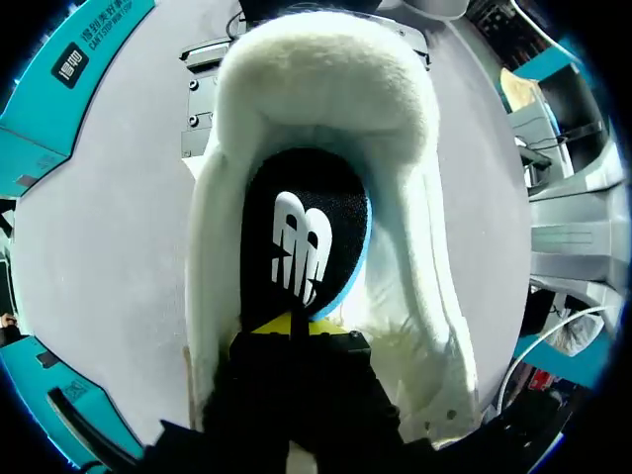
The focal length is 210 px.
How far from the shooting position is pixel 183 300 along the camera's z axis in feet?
0.413

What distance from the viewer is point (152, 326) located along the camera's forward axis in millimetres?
120

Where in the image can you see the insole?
(302, 229)

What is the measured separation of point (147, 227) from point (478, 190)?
1.002 feet

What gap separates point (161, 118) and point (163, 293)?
0.146 meters

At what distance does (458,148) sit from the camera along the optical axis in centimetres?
16.4

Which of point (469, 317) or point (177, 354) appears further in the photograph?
point (469, 317)

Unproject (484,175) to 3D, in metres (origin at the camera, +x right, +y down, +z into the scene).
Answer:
(0.189, -0.068, 0.171)

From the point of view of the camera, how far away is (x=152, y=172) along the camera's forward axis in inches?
4.78

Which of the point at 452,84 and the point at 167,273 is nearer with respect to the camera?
the point at 167,273

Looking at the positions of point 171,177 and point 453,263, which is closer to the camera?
point 171,177

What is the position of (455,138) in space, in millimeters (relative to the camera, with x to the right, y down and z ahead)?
(146, -102, 164)

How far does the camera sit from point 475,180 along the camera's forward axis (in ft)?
0.550

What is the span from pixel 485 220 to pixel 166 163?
0.989 ft

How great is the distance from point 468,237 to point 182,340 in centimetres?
26.7

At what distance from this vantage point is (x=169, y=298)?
12.4cm

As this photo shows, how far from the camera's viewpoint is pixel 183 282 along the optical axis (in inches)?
4.96

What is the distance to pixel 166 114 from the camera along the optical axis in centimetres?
12.2
